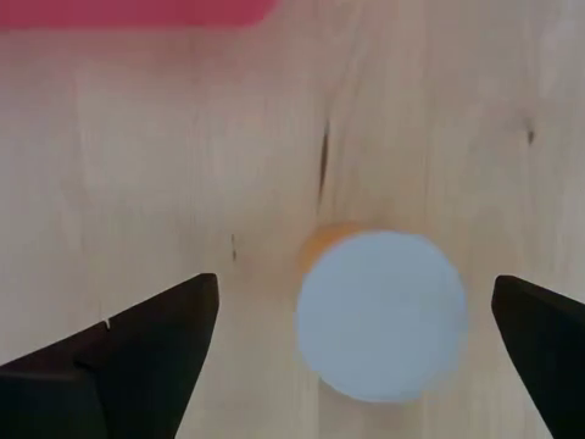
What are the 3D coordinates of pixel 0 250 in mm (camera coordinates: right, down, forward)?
(-116, 12, 159)

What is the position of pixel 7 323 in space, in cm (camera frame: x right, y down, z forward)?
(-11.4, 4.2, 16.1)

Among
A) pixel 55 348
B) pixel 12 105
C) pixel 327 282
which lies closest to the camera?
pixel 55 348

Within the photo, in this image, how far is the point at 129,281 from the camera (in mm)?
161

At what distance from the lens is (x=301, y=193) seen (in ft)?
0.531

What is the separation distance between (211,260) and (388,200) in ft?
0.253

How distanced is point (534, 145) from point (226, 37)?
0.447 ft

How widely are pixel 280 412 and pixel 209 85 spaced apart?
13.9 centimetres

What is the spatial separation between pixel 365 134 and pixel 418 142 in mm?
23

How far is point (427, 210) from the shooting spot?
0.165 meters

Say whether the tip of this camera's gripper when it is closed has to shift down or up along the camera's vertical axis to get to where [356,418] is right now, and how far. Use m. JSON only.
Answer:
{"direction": "down", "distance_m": 0.066}

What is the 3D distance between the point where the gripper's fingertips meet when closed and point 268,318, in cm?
6.4

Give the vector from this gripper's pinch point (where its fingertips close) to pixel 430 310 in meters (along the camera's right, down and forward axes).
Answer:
(0.022, 0.003, -0.008)

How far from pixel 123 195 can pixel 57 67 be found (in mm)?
55

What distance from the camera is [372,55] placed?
16.0cm

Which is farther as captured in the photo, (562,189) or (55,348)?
(562,189)

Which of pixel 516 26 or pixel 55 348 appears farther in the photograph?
pixel 516 26

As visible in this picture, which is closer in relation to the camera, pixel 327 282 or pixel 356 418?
pixel 327 282

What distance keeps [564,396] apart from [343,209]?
0.335 feet

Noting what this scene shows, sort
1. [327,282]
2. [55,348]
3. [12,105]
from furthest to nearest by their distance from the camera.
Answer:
1. [12,105]
2. [327,282]
3. [55,348]

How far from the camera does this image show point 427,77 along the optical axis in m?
0.161

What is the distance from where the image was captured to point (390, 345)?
0.329ft

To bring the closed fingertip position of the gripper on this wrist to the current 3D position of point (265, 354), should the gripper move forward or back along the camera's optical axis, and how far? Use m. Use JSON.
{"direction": "forward", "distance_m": 0.056}

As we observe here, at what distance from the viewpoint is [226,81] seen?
15.8 centimetres

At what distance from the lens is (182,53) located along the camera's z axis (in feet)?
0.516

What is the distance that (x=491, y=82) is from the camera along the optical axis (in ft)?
0.533

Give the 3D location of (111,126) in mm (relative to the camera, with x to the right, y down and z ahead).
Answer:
(-71, -37, 158)
